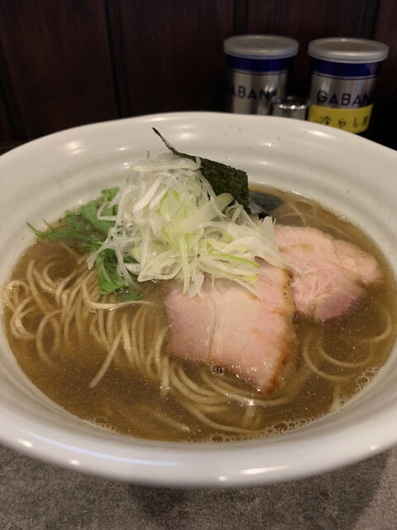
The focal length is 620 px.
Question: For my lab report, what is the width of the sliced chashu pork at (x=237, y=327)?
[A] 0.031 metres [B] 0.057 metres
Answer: [B] 0.057 metres

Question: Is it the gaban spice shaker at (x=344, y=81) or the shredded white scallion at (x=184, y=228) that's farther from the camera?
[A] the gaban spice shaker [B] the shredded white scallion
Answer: [A] the gaban spice shaker

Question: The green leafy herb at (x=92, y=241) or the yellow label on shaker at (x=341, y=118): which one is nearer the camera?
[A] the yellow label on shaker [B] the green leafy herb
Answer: [B] the green leafy herb

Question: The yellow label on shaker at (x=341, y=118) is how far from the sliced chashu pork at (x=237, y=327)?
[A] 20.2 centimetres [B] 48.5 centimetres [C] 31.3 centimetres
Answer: [A] 20.2 centimetres

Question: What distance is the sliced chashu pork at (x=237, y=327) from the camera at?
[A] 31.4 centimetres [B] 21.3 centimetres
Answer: [A] 31.4 centimetres

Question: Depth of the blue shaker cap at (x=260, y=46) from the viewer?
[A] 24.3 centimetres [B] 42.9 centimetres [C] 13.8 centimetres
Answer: [B] 42.9 centimetres

